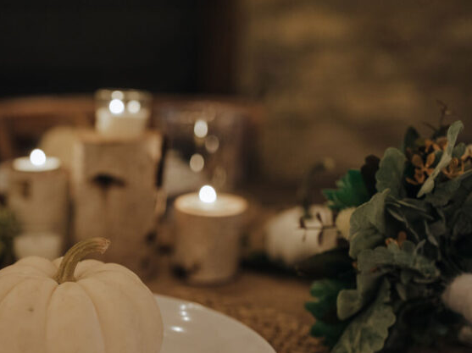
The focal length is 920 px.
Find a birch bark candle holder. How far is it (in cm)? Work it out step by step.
Location: (118, 195)
Opposite edges: (108, 135), (137, 273)
Apparent span = sqrt((137 - 108)^2 + (273 - 135)^2) = 141 px
True span: about 12.5 cm
Distance = focal length * true span / apparent span = 920 * 12.5 / 141 = 81.6 cm
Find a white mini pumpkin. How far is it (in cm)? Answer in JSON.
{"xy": [65, 324], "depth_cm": 47.4}
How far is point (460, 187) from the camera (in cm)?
54.8
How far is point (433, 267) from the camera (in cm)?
55.9
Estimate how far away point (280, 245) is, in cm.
81.1
